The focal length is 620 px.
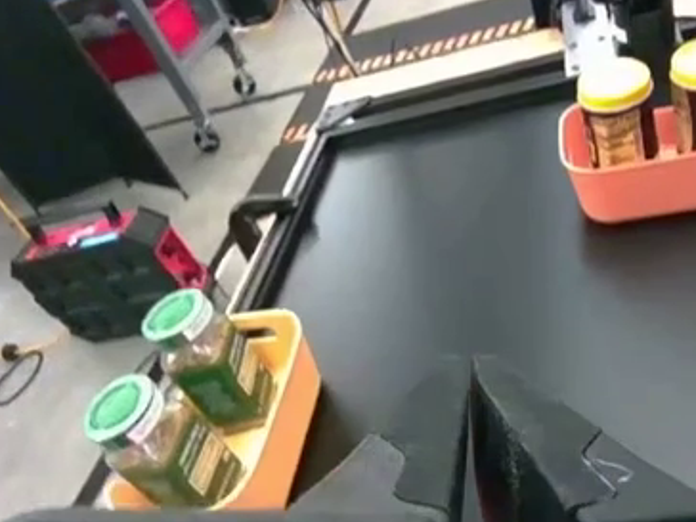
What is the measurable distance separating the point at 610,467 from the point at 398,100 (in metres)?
0.714

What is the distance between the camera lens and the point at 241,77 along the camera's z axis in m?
3.497

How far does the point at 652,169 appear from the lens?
16.36 inches

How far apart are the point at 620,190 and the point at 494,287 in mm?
117

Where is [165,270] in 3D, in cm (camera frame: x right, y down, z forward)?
(-55.1, 3.0, 195.5)

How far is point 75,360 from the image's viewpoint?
2.225 meters

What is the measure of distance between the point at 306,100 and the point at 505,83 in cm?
257.2

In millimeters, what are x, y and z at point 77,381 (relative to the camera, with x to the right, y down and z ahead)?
(-886, 398, 2130)

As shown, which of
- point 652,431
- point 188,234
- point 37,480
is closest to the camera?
point 652,431

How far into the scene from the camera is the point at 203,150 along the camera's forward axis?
3.160 metres

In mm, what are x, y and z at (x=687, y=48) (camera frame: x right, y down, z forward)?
(232, -146, 403)

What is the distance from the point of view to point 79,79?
105.45 inches

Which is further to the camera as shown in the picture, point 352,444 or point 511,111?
point 511,111

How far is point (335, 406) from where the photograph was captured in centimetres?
44.8

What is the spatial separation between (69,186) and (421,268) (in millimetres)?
3067

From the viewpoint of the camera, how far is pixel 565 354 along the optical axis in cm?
39.7

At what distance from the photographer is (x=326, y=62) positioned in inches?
135.37

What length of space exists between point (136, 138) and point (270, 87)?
3.031 ft

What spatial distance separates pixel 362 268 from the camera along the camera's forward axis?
1.816 feet

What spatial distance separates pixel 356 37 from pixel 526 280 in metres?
3.353

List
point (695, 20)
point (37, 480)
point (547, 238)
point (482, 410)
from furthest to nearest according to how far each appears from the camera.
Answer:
1. point (37, 480)
2. point (695, 20)
3. point (547, 238)
4. point (482, 410)

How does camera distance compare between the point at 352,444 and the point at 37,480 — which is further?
the point at 37,480

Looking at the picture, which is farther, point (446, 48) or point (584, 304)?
point (446, 48)
